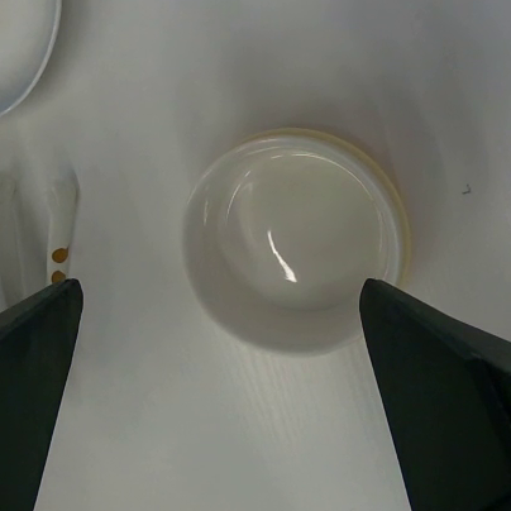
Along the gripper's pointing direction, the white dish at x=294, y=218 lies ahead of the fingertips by eleven centimetres.
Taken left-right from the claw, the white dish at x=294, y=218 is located four centimetres to the right.
